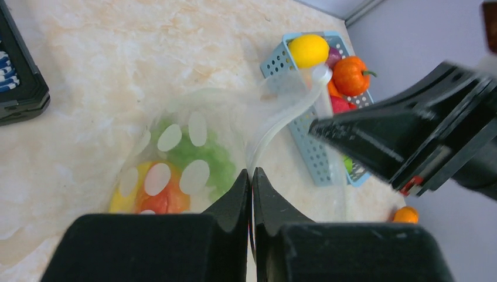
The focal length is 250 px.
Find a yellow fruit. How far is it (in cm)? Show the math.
Position in the image: (307, 47)
Endpoints: (291, 56), (327, 44)
Apparent size = √((327 − 291)² + (56 − 44)²) = 38 px
Physical size ≈ 7.1 cm
Depth = focal length × physical size ÷ apparent size = 250 × 7.1 ÷ 38 = 46.7 cm
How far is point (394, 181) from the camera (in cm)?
20.8
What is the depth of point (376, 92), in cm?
79.6
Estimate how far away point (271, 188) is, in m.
0.110
